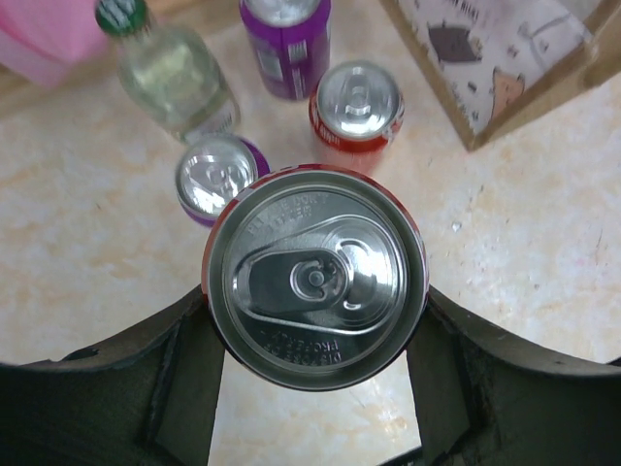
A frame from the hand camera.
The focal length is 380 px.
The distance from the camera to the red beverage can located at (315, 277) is 0.100 meters.
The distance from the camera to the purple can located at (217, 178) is 0.242 meters.
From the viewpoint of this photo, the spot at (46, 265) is 0.353 meters away.
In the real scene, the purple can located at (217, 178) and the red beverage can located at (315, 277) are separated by 0.162 meters, point to point.
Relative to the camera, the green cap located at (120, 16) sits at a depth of 0.194 meters.
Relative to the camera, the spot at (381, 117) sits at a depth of 0.243 meters.
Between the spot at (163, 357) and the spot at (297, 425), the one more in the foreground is the spot at (163, 357).
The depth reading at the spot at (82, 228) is 0.356 meters.
